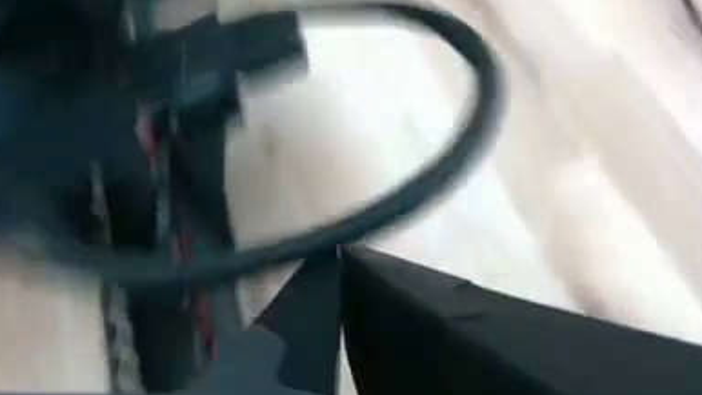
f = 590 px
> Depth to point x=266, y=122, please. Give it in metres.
Somewhere near 0.334 m.
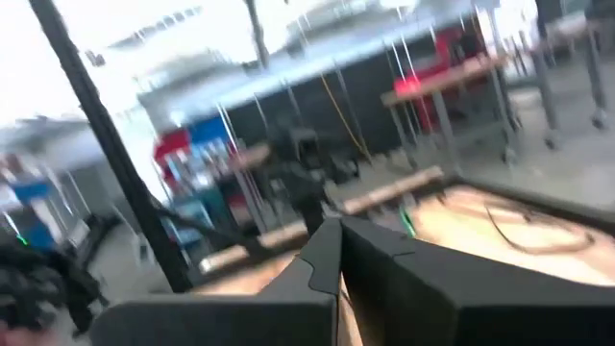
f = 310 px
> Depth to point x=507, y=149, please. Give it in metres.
Somewhere near 3.349 m.
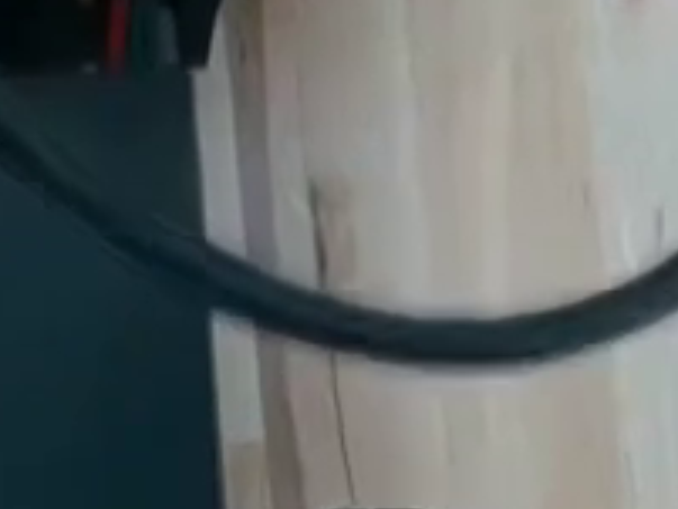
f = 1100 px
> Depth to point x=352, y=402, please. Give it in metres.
Somewhere near 0.272 m.
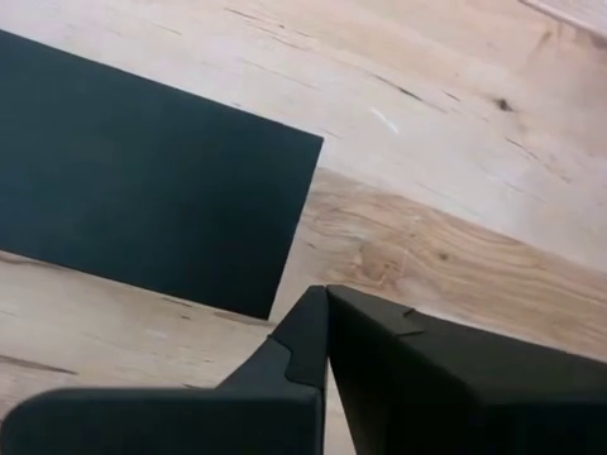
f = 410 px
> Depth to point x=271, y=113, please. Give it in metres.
Somewhere near 0.154 m.
